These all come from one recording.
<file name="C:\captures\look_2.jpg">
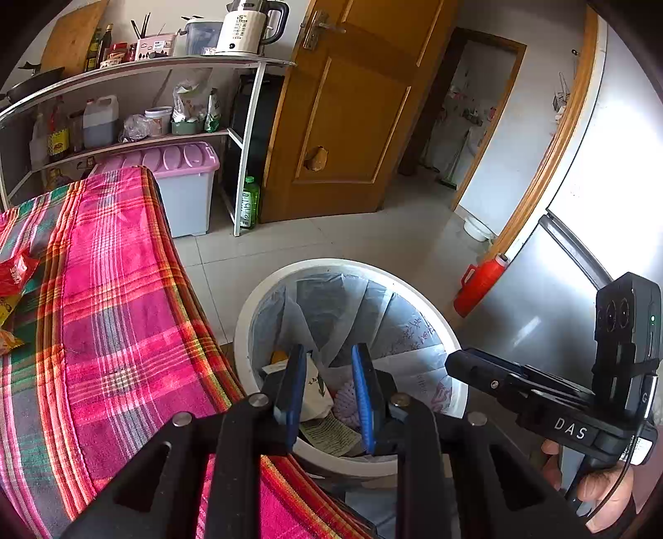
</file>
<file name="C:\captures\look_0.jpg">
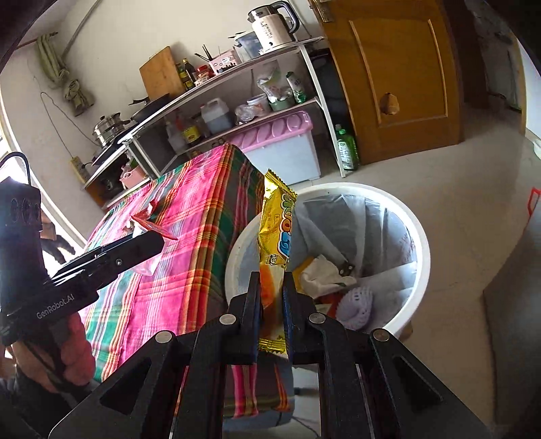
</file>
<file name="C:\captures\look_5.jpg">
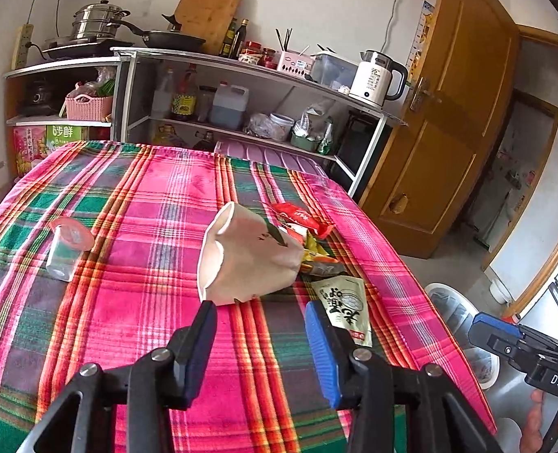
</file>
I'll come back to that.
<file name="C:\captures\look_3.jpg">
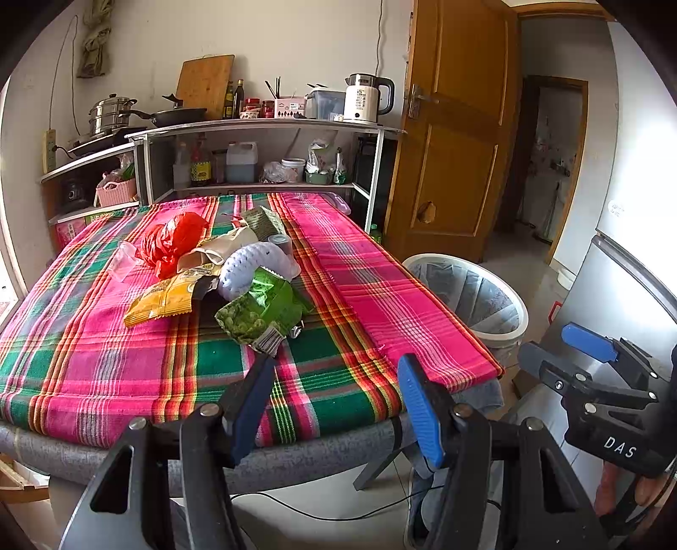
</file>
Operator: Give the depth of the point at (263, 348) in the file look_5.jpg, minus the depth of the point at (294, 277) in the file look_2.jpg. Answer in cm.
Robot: -10.5cm
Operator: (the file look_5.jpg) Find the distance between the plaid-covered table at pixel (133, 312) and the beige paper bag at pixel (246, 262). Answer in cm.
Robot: Around 10.1cm
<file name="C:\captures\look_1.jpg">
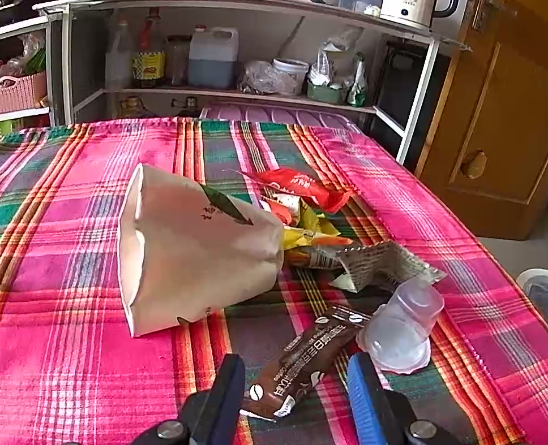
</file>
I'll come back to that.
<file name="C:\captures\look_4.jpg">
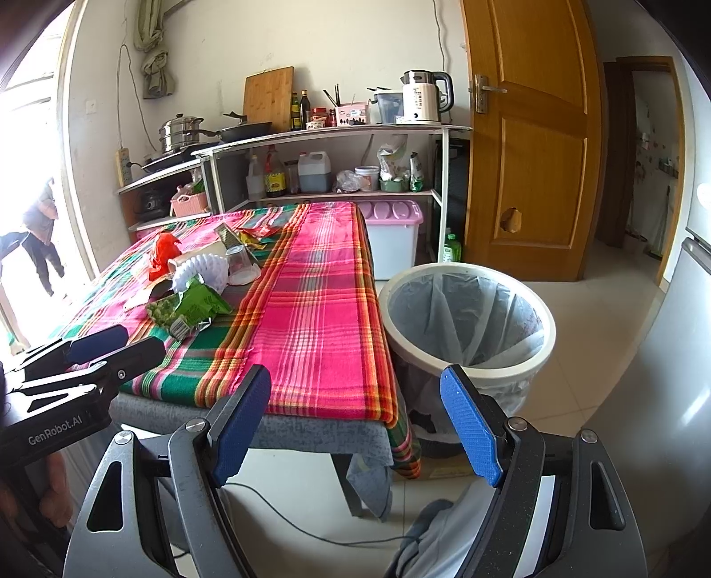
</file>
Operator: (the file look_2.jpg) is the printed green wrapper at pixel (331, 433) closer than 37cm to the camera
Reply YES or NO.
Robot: YES
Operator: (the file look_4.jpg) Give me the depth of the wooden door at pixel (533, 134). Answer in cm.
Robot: Around 83.8cm
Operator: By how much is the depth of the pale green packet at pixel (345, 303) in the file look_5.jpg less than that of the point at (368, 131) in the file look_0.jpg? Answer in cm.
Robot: 70.2cm
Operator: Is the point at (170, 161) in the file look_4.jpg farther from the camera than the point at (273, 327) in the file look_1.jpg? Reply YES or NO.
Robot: YES
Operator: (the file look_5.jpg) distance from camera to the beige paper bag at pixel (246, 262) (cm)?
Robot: Around 20.4cm
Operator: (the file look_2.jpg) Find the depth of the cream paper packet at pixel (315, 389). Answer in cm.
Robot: Around 28.6cm
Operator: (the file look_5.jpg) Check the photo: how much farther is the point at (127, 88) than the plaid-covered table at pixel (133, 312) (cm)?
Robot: Around 54.2cm
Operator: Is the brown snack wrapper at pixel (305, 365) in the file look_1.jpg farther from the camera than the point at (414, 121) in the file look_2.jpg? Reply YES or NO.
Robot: NO
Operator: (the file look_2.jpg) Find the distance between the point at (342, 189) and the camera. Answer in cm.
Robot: Around 126.3cm
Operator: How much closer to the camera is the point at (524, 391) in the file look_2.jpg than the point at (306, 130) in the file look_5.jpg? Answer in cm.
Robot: 106.8cm
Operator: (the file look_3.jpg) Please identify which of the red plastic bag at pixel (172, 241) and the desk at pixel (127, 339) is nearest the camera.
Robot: The desk
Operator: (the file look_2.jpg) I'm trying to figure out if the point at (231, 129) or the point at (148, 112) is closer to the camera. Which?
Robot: The point at (148, 112)
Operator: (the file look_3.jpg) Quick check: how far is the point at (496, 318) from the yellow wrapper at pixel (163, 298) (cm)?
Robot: Around 50.8cm
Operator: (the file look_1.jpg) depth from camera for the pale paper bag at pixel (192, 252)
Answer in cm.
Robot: Around 17.7cm
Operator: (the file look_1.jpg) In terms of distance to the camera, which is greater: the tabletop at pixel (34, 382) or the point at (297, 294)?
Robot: The point at (297, 294)
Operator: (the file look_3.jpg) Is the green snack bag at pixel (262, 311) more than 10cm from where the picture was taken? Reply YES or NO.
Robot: YES
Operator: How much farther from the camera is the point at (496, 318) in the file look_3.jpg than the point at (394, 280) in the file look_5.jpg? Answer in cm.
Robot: 11.0cm
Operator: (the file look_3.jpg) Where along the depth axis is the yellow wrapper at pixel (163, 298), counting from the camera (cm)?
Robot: Around 18.8cm
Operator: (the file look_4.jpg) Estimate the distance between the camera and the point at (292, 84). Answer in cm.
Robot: Around 109.0cm
